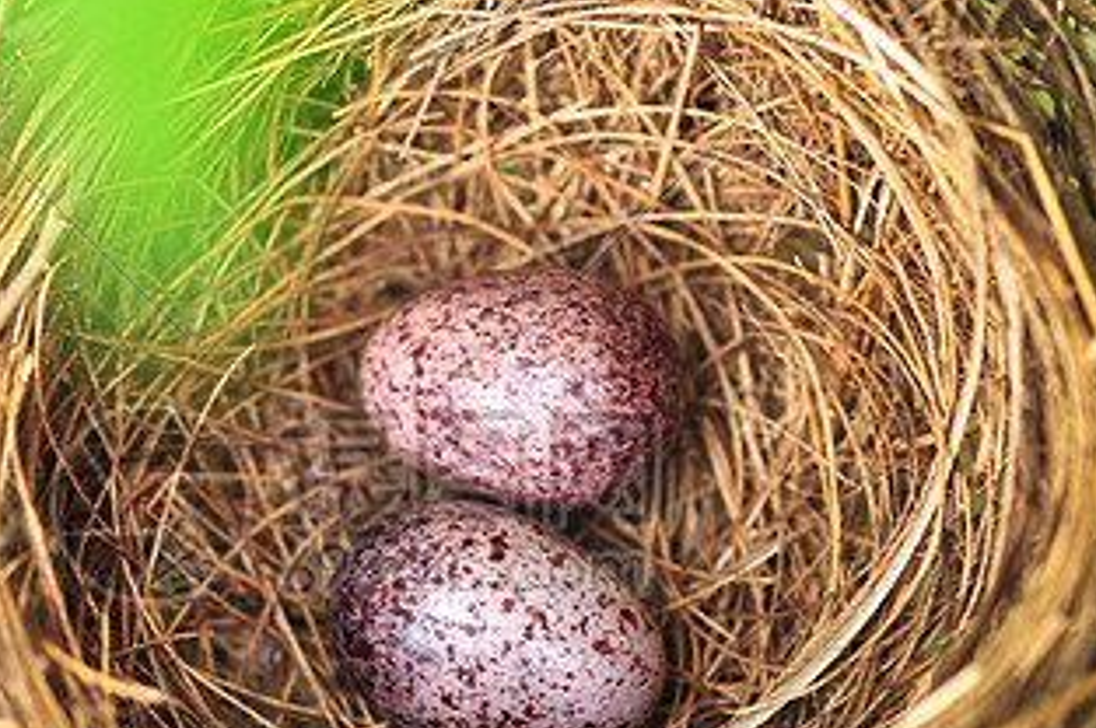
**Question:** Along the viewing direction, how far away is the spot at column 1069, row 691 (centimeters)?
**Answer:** 11.5 centimeters

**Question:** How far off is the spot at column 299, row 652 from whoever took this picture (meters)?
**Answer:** 0.159 meters

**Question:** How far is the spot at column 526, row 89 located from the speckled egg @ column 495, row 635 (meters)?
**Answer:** 0.036 meters

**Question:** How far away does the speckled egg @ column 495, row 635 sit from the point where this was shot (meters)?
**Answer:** 0.151 meters

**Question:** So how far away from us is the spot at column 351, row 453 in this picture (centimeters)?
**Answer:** 16.9 centimeters

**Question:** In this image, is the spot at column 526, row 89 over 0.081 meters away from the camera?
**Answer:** yes

